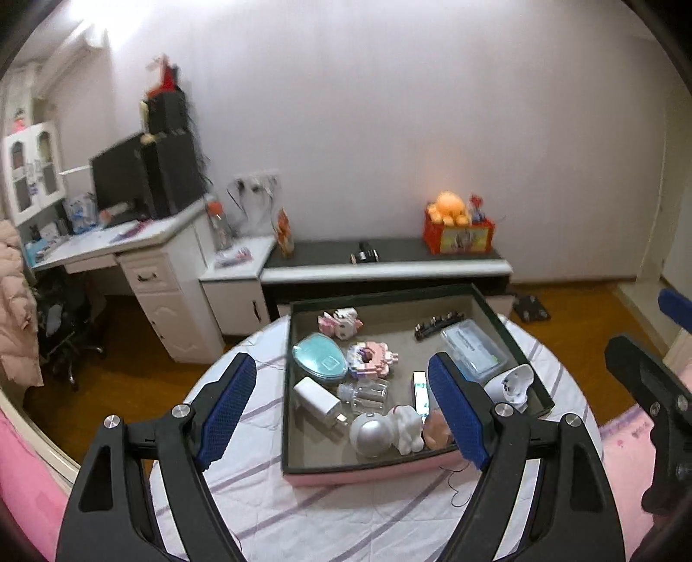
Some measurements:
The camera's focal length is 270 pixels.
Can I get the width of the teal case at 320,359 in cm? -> I'd estimate 5.2 cm.
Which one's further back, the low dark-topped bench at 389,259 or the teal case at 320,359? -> The low dark-topped bench is more distant.
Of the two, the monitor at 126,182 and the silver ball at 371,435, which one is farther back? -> My answer is the monitor.
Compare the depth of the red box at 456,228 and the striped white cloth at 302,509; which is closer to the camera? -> The striped white cloth is closest.
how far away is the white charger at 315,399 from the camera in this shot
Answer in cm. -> 25.8 cm or so.
